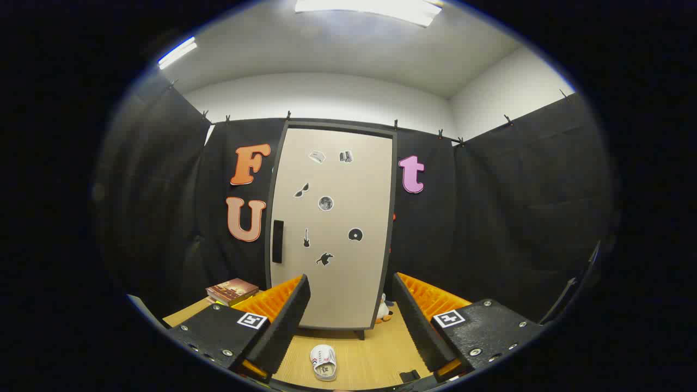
Query: Tell me whether the small penguin toy at 384,310 is closer to the camera than the shoe cabinet at 333,228.
Result: No
Query: what depth is the dark handle at 277,242 at
Result: Along the camera's viewing axis, the dark handle at 277,242 is 0.462 m out.
Query: How far does the camera sit from the spot at pixel 297,143?
Result: Measured from the camera, the spot at pixel 297,143 is 0.510 m away.
Query: What's the z-distance of the spot at pixel 405,93 from the camera?
Result: The range from the camera to the spot at pixel 405,93 is 1.659 m.
Query: How far back from the lens is the spot at pixel 323,234?
Result: From where the picture was taken, the spot at pixel 323,234 is about 0.496 m away.
Query: Please tell me the depth of the spot at pixel 258,319 as seen from the camera.
Result: The camera sees the spot at pixel 258,319 at a depth of 0.066 m.
Query: Give me the range from the camera to the spot at pixel 489,126.
Result: The spot at pixel 489,126 appears at a camera distance of 1.198 m.
Query: depth of the spot at pixel 402,103
Result: From the viewpoint of this photo, the spot at pixel 402,103 is 1.616 m away.
